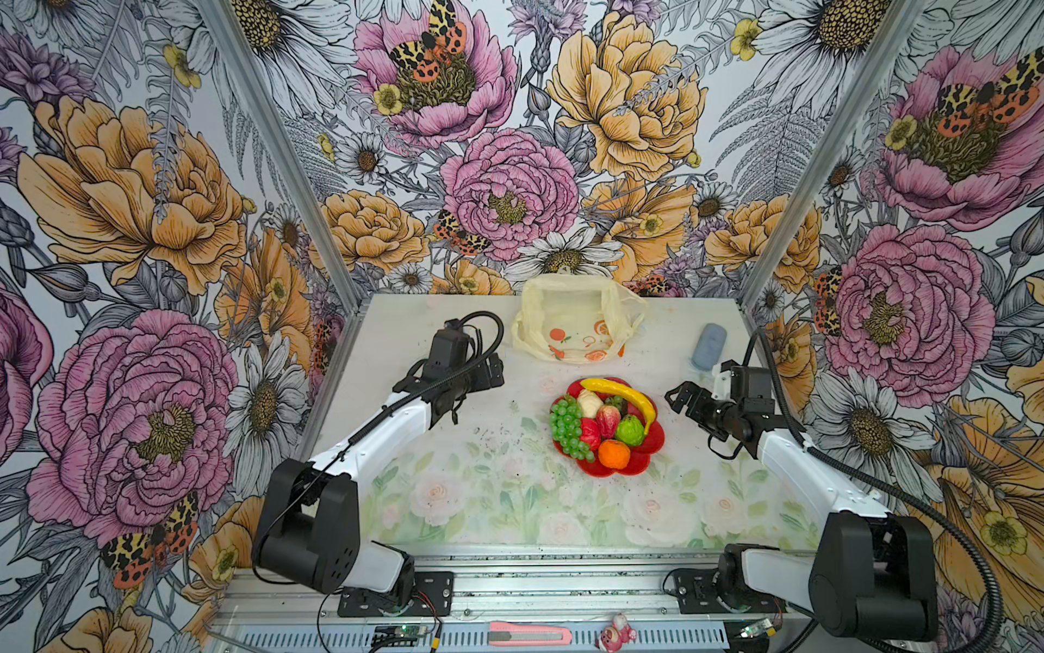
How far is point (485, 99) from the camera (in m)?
0.86
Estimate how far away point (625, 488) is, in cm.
88.1
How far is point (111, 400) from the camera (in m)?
0.55
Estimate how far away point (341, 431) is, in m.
0.97
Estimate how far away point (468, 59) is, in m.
0.80
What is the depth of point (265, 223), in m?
0.88
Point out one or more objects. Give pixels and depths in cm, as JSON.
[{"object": "orange fake tangerine", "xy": [613, 453], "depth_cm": 87.5}, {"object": "green fake grapes", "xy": [566, 414], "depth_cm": 88.8}, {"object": "red fake cabbage", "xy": [590, 433], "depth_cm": 89.4}, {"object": "grey fabric glasses case", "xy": [710, 339], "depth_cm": 111.1}, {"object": "pink utility knife", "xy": [502, 632], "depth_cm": 70.8}, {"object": "small pink figurine", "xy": [619, 633], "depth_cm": 69.1}]
